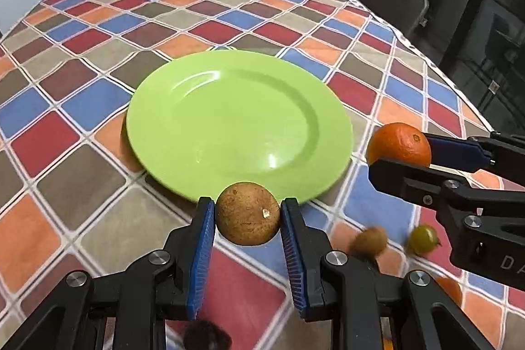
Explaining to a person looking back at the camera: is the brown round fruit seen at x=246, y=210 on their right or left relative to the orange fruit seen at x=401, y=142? Right
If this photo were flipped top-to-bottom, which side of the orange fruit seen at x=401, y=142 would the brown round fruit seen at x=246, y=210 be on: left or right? Left
